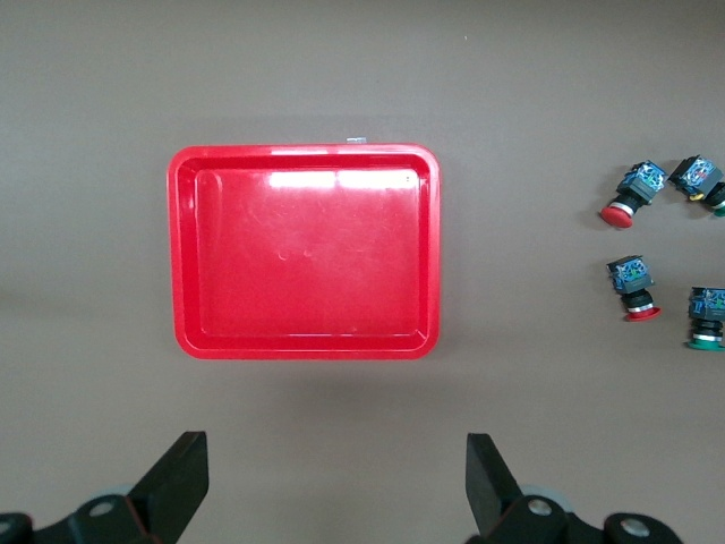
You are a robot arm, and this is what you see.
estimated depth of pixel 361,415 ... 0.589 m.
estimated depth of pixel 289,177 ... 0.554 m.
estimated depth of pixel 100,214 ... 0.567 m.
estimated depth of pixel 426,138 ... 0.547 m.
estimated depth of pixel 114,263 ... 0.574 m.
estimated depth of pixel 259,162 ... 0.542 m.
